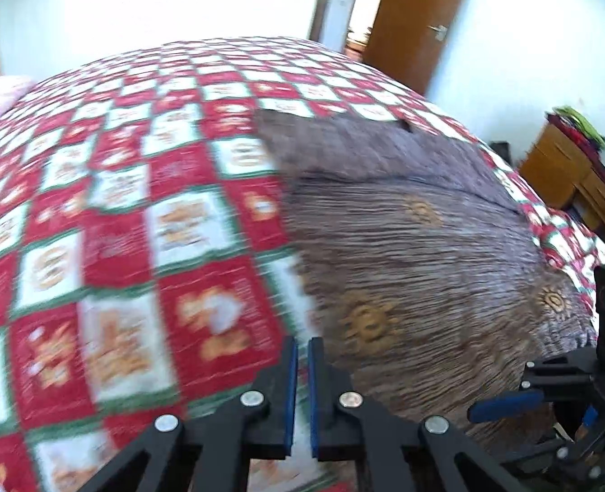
Say how much deeper the spot at (368, 277) sits than the spot at (512, 410).
From the camera, the spot at (368, 277) is more distant than the spot at (512, 410) by 11.0 cm.
Along the viewing direction, how far away is the spot at (224, 371)?
Looking through the camera, the spot at (224, 371) is about 16.6 cm away.
Roughly how far is the spot at (224, 371) from the spot at (376, 163) in the actual scene?
As the crow flies, the spot at (224, 371) to the spot at (376, 163) is 29.7 cm.
Is the spot at (376, 163) nearer the camera than the spot at (280, 231), or is it the reverse?
Looking at the spot at (376, 163) and the spot at (280, 231), the camera sits closer to the spot at (280, 231).
What distance is there between the spot at (512, 410) and the spot at (280, 231)?
The 3D distance between the spot at (512, 410) and the spot at (280, 231) comes to 23.5 cm.
Looking at this photo, what's the depth of the spot at (340, 283)?
The spot at (340, 283) appears at a camera distance of 22.0 cm.
Camera distance of the spot at (254, 245)?
In camera coordinates, the spot at (254, 245) has a depth of 22.9 cm.
